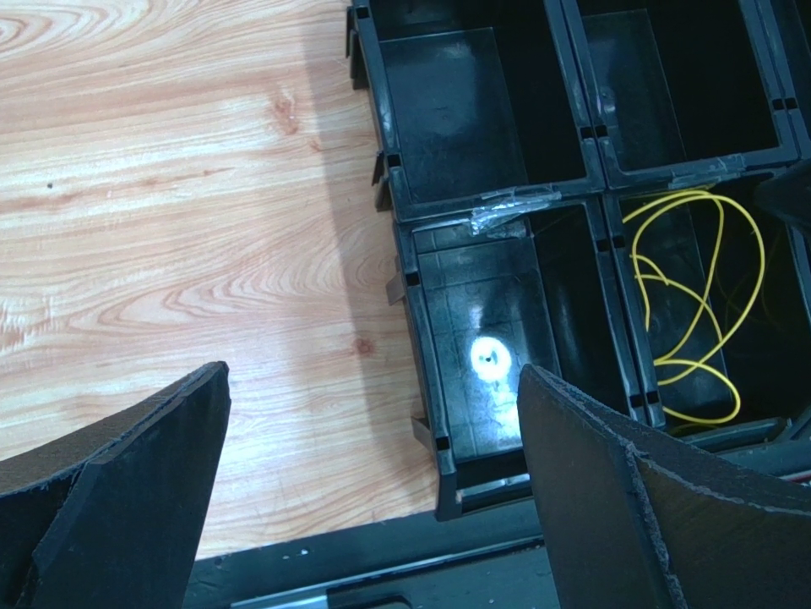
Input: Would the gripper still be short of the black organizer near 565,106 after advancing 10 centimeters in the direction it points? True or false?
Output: True.
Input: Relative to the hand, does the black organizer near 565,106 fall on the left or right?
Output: Right.
